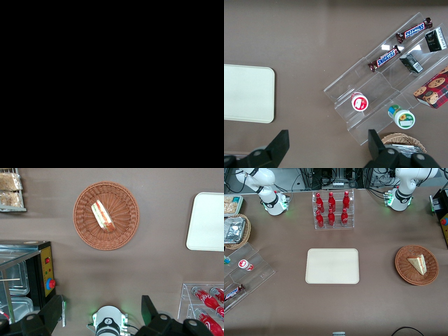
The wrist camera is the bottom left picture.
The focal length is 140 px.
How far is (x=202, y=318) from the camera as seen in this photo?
610 millimetres

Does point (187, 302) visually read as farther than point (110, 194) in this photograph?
Yes

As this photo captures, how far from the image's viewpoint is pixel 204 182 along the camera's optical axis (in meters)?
0.599

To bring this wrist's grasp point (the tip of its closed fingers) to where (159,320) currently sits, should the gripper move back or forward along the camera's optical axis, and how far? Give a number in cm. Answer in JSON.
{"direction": "back", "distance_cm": 6.3}

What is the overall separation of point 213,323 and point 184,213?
0.492m

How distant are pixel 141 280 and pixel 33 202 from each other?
66.3 cm

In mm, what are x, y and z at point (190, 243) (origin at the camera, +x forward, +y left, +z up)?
(665, -384, 51)

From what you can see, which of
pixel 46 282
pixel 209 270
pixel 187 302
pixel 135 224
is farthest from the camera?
pixel 187 302

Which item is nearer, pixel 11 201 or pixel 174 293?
pixel 11 201

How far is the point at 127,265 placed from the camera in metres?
0.707

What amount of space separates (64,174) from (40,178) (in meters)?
0.112

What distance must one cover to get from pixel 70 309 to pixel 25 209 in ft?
1.889

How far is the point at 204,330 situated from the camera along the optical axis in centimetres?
8.9

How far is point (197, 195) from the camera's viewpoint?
0.607 meters

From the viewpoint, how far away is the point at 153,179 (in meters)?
0.602

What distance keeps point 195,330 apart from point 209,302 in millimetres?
661

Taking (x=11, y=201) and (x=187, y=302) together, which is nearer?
(x=11, y=201)

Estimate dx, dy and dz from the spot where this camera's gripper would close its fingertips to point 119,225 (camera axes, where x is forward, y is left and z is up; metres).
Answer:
(0.481, -0.043, 0.185)

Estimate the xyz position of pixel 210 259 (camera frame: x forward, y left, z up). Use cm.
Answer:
(68.7, -49.7, -3.1)

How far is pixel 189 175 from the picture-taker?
594mm

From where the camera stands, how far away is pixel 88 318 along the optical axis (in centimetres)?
79.5

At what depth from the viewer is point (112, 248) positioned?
634 mm

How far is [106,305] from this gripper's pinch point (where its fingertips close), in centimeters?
66.0

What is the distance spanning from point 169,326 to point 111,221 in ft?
1.585

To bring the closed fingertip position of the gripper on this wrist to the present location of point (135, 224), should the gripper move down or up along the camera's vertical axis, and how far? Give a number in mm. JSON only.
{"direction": "up", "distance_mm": 182}

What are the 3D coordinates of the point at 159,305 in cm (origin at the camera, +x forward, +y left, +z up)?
(75.9, -26.3, -28.7)

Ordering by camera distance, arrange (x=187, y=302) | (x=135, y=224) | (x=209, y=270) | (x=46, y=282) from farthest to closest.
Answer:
(x=187, y=302)
(x=209, y=270)
(x=46, y=282)
(x=135, y=224)
